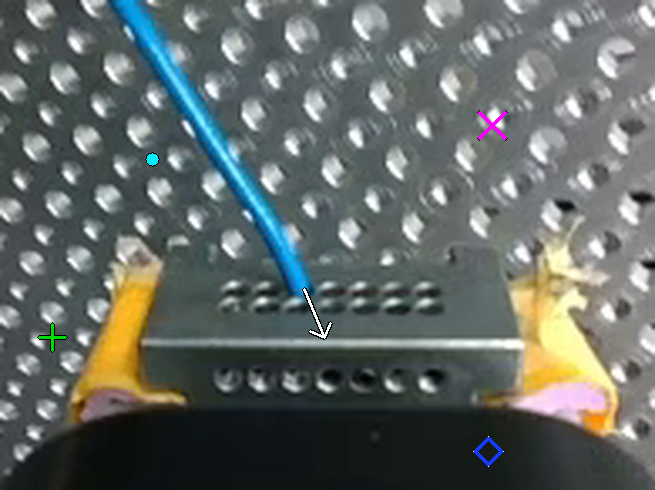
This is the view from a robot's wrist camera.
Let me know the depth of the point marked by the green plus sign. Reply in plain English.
The depth of the point marked by the green plus sign is 35.8 cm.
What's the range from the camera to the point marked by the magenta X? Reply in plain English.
Looking through the camera, the point marked by the magenta X is about 26.6 cm away.
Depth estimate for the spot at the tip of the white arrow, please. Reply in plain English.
The estimated depth of the spot at the tip of the white arrow from the camera is 11.1 cm.
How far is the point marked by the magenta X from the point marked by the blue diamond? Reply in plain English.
Measured point to point, the point marked by the magenta X and the point marked by the blue diamond are 19.2 cm apart.
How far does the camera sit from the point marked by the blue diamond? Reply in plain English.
In camera coordinates, the point marked by the blue diamond has a depth of 8.3 cm.
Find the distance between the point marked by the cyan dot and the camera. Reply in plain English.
In camera coordinates, the point marked by the cyan dot has a depth of 30.8 cm.
